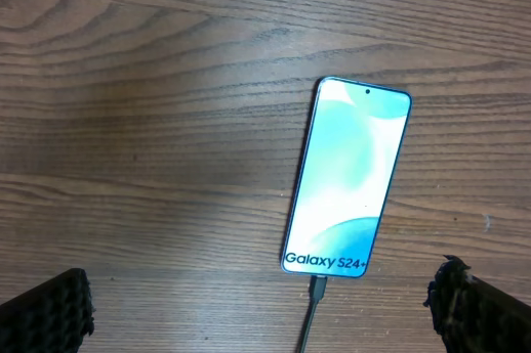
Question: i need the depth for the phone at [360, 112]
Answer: about 24.7 centimeters

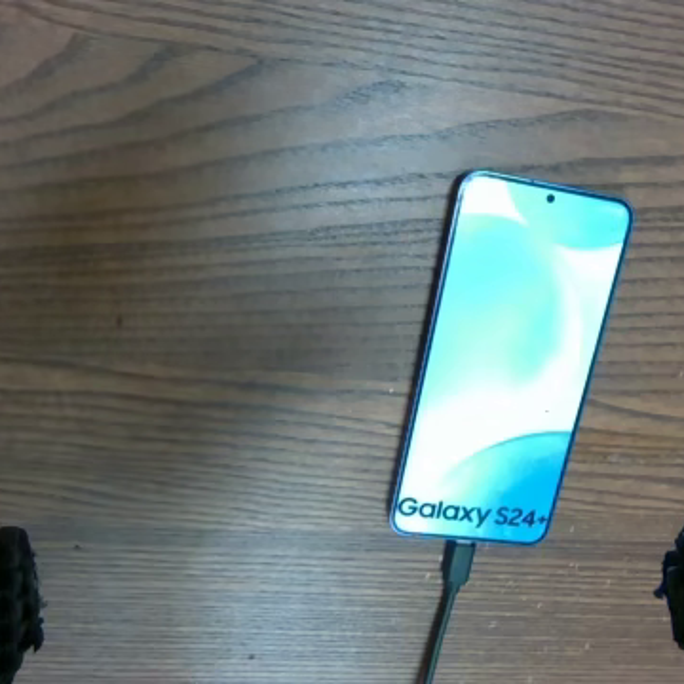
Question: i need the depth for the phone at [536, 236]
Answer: about 24.7 centimeters

